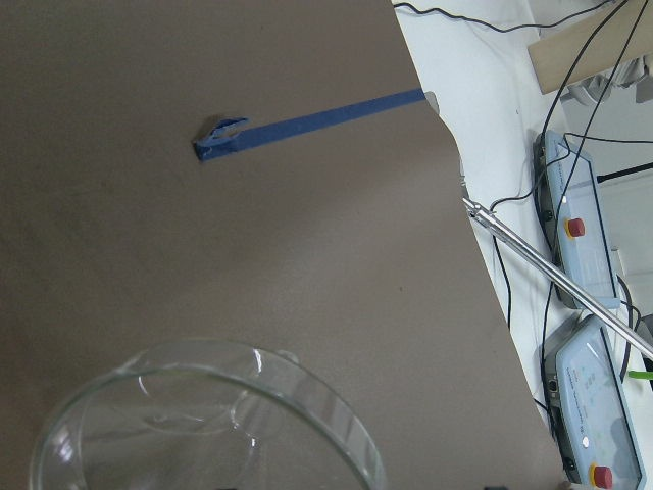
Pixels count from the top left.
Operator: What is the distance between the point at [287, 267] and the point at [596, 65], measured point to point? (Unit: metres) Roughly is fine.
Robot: Around 0.79 metres, point to point.
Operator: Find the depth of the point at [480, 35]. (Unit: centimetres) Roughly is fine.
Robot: It's about 72 centimetres away.
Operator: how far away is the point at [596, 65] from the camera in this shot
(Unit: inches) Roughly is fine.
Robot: 32 inches.
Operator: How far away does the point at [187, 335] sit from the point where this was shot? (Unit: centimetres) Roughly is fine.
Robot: Maybe 21 centimetres.
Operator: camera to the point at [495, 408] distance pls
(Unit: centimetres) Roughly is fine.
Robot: Somewhere near 37 centimetres.
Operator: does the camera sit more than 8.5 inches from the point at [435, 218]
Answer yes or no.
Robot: yes
